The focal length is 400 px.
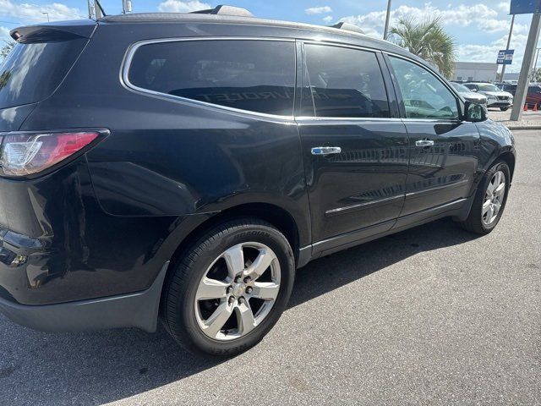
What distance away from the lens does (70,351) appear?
93.7 inches

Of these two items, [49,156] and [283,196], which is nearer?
[49,156]

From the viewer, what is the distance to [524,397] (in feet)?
6.70

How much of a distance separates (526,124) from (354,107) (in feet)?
49.9

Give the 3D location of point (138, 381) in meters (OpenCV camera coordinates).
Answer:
(-0.71, 0.96, 2.15)

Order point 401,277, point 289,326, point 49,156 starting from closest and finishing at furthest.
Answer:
point 49,156 < point 289,326 < point 401,277

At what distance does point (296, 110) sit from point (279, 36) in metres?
0.45

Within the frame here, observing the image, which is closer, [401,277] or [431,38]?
[401,277]

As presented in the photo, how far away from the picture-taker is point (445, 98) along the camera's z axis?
3.58 metres

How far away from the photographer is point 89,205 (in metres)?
1.74

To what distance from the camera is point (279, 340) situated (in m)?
2.49

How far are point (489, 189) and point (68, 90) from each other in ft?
12.9

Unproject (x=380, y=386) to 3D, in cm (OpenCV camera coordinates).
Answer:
(58, 96, 211)

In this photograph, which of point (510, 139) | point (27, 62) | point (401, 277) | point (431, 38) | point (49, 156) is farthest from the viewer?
point (431, 38)

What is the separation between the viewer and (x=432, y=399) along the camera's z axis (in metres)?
2.03

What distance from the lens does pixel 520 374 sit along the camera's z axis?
2197 mm

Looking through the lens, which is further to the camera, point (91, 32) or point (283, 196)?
point (283, 196)

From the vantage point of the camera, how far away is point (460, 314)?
2.76m

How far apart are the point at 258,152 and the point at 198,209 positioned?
461 millimetres

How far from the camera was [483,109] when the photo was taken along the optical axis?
12.3 ft

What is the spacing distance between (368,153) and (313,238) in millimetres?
700

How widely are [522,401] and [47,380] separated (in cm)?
246

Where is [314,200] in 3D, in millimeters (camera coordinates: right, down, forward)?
(274, -18, 2480)
